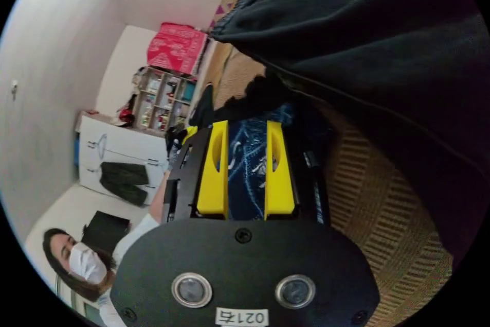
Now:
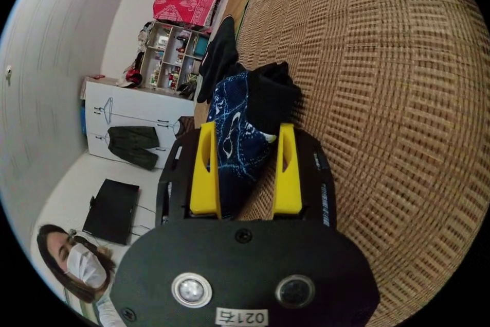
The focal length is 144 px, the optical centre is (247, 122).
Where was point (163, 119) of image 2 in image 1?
[153, 158]
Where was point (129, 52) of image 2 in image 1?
[123, 93]
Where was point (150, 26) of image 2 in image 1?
[143, 70]
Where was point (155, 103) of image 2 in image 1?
[146, 143]
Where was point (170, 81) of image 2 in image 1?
[160, 122]
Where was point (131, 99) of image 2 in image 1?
[123, 137]
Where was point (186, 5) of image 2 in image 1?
[176, 55]
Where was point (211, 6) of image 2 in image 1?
[197, 56]
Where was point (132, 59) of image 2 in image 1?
[126, 100]
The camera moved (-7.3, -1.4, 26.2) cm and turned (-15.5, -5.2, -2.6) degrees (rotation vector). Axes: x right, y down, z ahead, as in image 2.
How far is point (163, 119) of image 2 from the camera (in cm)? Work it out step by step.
Match in image 1: (153, 158)
Lens distortion: too large to triangulate
Depth by eye ≈ 230.7 cm
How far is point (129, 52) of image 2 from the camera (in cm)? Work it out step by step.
Match in image 1: (123, 93)
Lens distortion: too large to triangulate
Depth by eye ≈ 214.0 cm
